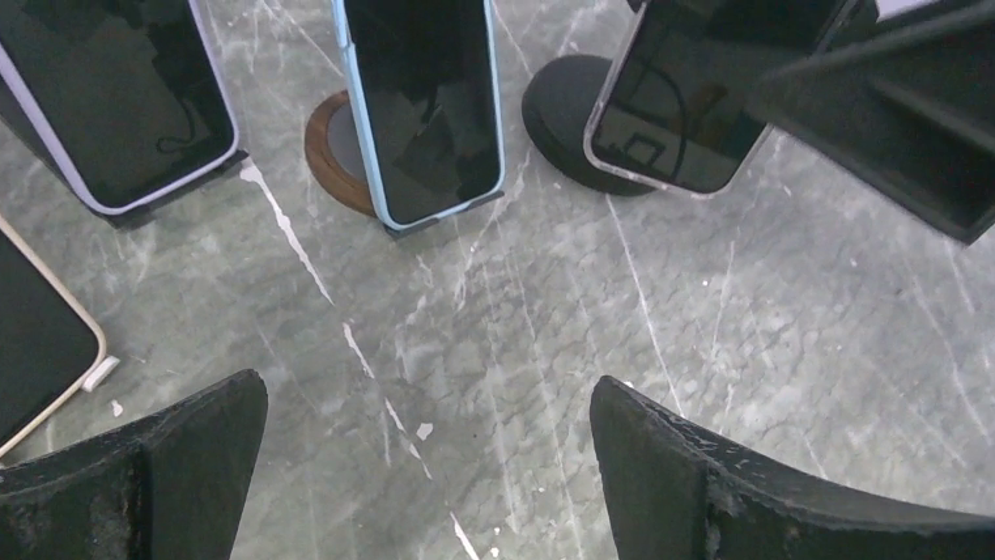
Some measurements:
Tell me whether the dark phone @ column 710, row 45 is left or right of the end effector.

right

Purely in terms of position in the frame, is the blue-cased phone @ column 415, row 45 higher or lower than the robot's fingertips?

The blue-cased phone @ column 415, row 45 is higher in the frame.

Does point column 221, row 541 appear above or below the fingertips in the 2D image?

Point column 221, row 541 appears below the fingertips in the 2D image.

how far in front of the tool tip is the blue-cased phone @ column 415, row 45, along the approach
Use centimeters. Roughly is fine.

About 17 cm along the axis.

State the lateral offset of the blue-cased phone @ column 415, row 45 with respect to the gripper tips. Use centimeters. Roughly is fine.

Close to 1 cm to the left.

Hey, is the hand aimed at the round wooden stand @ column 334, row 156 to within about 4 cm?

nope

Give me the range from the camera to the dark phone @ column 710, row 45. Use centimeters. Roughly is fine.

Around 25 cm.

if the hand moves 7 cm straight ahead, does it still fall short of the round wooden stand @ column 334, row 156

yep

